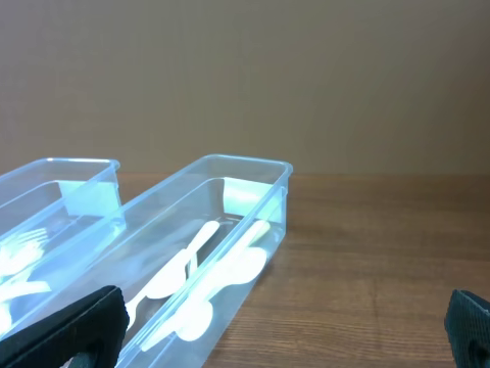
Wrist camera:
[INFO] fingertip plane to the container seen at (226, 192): 34.8 cm
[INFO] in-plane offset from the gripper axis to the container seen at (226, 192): 8.7 cm left / 13.6 cm down
